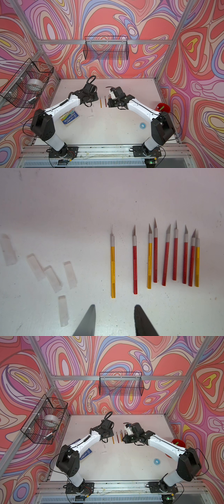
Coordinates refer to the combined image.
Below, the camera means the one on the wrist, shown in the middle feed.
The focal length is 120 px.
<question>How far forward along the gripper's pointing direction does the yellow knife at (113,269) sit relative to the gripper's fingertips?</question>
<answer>12.9 cm</answer>
